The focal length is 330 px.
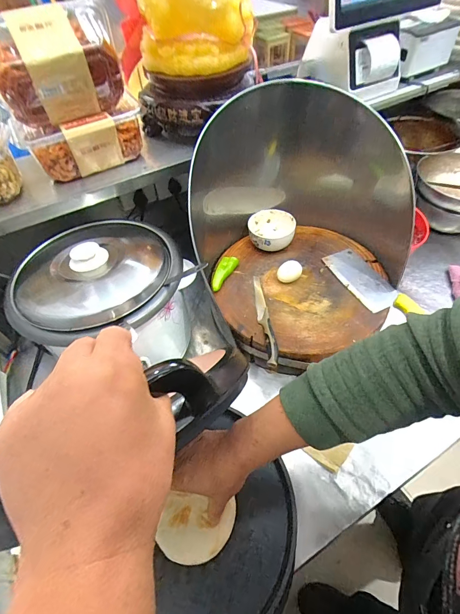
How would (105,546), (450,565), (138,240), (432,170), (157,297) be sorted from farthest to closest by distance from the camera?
(432,170), (138,240), (157,297), (450,565), (105,546)

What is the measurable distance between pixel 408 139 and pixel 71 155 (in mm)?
984

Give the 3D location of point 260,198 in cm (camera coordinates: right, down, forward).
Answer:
(8.1, -29.0, 87.1)

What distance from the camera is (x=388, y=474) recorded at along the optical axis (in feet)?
1.692

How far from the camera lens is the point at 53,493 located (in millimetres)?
149

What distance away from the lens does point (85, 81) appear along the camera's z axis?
0.496m

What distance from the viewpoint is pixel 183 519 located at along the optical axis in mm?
449

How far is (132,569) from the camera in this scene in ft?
0.461

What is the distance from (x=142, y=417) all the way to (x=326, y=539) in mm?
458

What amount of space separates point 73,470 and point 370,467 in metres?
0.514

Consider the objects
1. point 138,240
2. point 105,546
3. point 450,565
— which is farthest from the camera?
point 138,240

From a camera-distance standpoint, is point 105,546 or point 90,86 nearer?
point 105,546

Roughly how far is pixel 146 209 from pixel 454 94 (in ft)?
3.457

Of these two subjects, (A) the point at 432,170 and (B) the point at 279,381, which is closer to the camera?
(B) the point at 279,381

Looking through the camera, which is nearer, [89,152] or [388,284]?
[89,152]

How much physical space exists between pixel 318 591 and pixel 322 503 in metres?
0.718

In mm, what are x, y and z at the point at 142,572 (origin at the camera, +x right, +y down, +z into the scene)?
(-38, 116, 143)

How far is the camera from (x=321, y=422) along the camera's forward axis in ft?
1.164

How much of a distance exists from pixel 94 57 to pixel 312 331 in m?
0.561

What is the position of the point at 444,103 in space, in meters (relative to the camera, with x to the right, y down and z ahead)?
(0.702, -0.664, 1.068)

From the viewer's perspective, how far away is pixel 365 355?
33.3cm

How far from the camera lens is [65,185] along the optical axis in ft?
1.905

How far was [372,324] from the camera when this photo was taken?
610 millimetres
